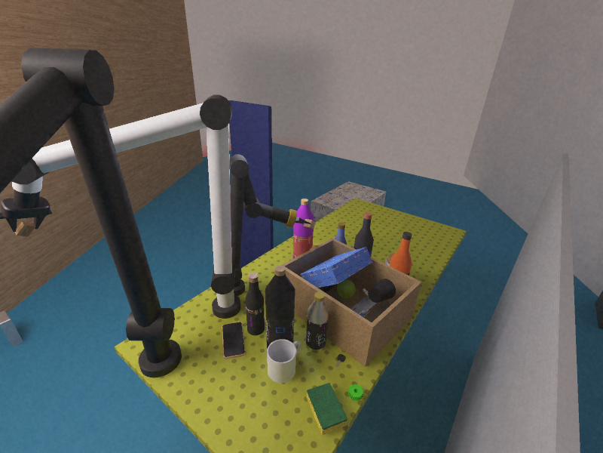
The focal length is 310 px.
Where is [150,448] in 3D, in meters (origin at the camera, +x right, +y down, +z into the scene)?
(-0.735, 1.079, 1.512)

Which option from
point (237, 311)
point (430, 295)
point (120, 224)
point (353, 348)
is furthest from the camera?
point (430, 295)

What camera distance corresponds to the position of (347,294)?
119.5 cm

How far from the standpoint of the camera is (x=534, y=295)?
2.468ft

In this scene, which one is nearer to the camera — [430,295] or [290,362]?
[290,362]

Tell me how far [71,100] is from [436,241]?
1615 millimetres

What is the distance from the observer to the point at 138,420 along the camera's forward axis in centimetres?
162.4

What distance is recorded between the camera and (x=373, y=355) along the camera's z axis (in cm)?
98.0

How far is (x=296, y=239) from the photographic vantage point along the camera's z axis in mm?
1360

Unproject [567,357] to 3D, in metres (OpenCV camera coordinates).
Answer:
(0.354, 0.174, 0.414)

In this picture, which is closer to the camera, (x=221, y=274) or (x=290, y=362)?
(x=290, y=362)

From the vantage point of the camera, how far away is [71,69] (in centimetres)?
50.5

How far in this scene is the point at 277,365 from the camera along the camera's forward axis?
2.858 feet

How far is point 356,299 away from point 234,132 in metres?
1.50

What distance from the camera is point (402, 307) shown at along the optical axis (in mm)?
1016

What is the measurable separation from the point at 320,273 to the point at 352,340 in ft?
0.77

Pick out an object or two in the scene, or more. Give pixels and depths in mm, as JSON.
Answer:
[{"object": "sponge", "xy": [326, 408], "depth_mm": 814}, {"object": "bottle", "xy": [280, 307], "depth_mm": 890}, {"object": "block", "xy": [25, 229], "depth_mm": 901}]

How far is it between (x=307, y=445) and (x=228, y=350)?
0.37 metres
